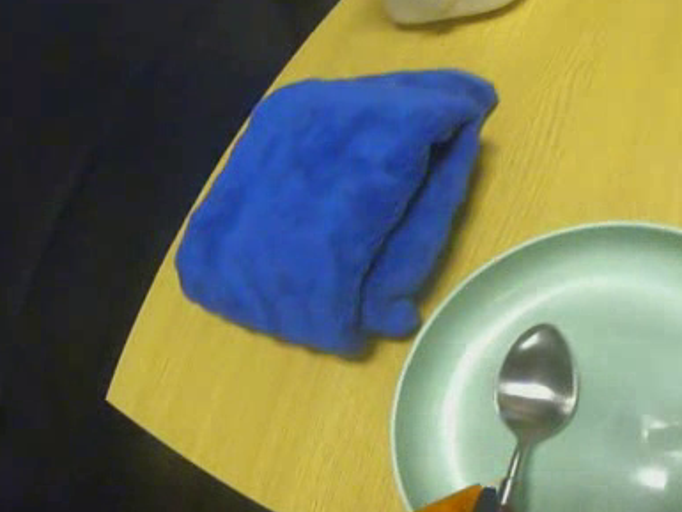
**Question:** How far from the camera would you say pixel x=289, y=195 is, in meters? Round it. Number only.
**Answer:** 0.33

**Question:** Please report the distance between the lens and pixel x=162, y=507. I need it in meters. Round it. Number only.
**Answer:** 0.85

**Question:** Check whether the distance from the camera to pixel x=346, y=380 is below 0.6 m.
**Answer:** Yes

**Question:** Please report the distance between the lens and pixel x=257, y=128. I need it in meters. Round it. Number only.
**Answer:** 0.37

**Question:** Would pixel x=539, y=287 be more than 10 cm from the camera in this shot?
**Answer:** Yes

